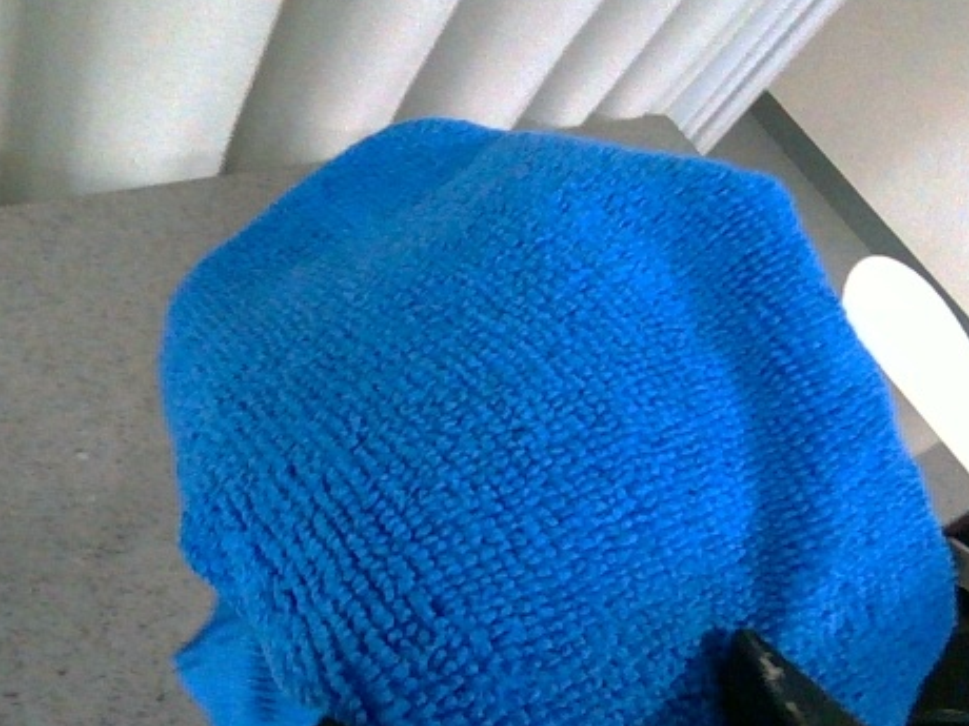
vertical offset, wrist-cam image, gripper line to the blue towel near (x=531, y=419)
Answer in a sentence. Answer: Nudge it 1.1 inches up.
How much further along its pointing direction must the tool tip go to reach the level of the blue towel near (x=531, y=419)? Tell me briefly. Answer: Approx. 0.4 inches.
